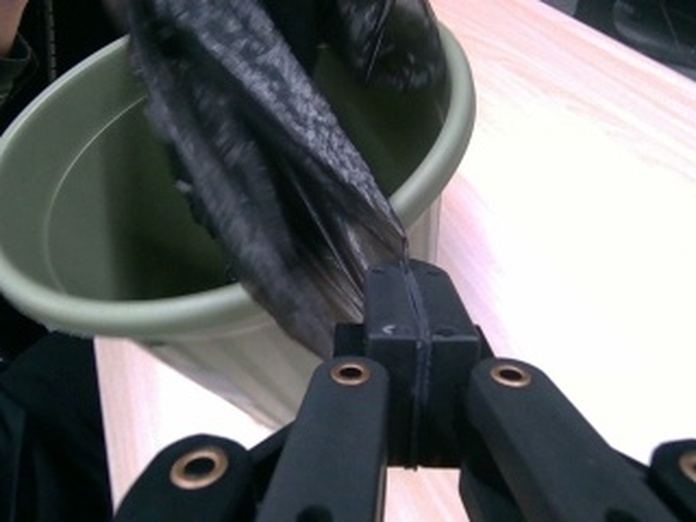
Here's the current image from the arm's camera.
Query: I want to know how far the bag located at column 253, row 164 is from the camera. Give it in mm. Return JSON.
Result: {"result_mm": 142}
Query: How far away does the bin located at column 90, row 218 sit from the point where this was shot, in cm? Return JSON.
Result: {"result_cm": 25.6}
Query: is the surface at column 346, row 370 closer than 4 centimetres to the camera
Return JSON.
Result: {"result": false}
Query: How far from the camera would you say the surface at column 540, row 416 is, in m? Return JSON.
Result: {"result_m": 0.061}
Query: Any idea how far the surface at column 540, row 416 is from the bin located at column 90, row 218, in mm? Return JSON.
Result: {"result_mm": 258}
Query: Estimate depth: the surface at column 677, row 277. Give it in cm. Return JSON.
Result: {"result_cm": 33.3}
